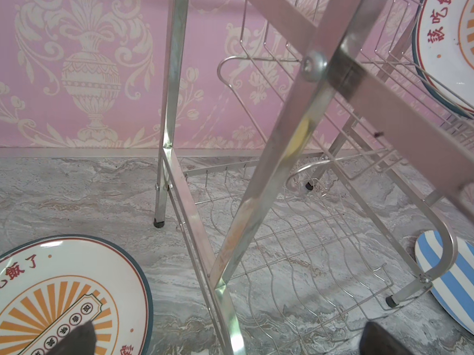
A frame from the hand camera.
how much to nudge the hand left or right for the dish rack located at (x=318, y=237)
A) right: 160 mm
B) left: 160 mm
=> A
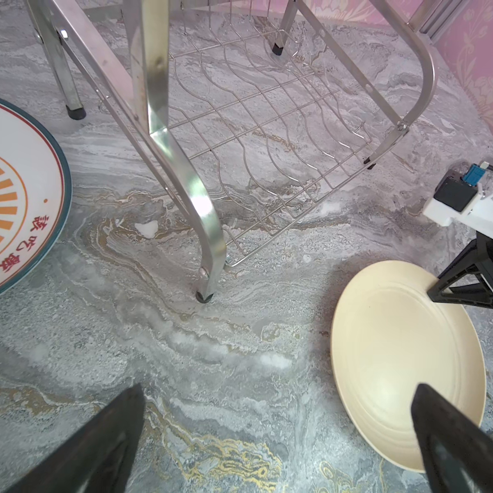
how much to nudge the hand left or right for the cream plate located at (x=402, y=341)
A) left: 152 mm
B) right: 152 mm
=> B
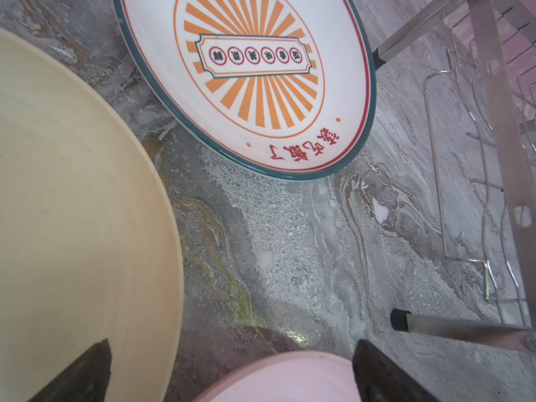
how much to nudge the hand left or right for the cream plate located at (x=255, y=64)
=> right: 17 mm
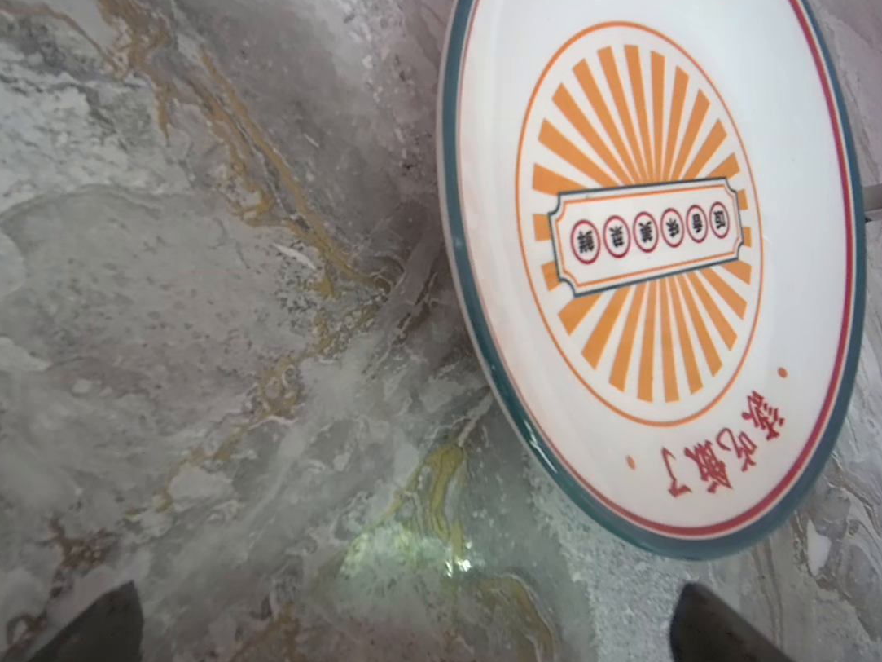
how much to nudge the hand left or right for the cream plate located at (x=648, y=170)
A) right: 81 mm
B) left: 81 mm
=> A
